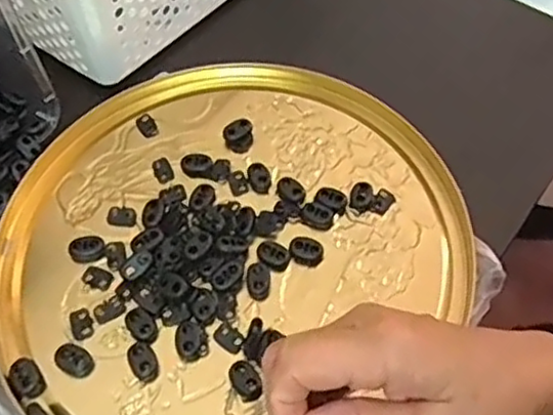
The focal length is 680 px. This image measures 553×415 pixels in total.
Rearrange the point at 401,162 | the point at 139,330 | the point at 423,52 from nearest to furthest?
the point at 139,330 < the point at 401,162 < the point at 423,52

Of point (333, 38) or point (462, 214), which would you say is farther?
point (333, 38)

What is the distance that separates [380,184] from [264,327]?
0.13 metres

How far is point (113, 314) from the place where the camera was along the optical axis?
427mm

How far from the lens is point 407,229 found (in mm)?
455

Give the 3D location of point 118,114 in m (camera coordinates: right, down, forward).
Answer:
(-0.117, -0.070, 0.509)

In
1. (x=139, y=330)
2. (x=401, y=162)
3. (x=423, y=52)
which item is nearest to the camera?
(x=139, y=330)

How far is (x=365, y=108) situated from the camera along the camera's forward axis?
1.658 ft

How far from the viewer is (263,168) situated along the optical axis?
47.7 cm

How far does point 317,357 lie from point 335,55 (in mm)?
468

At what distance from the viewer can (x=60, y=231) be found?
18.16 inches

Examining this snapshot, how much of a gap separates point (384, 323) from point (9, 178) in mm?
304

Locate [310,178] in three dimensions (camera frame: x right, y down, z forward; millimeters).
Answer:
(24, -21, 476)

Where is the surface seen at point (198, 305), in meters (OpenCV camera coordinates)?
(-0.047, 0.058, 0.427)

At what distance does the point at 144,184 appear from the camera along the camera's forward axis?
0.48 meters

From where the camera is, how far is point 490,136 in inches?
26.47

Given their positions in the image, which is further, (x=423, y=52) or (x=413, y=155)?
(x=423, y=52)

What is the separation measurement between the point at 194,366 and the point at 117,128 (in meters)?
0.19

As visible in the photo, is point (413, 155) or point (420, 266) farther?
point (413, 155)

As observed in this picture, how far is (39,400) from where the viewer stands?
40.4 centimetres

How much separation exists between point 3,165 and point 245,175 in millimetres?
166

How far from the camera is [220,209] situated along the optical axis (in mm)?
459

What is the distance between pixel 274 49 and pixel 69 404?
43.8 centimetres
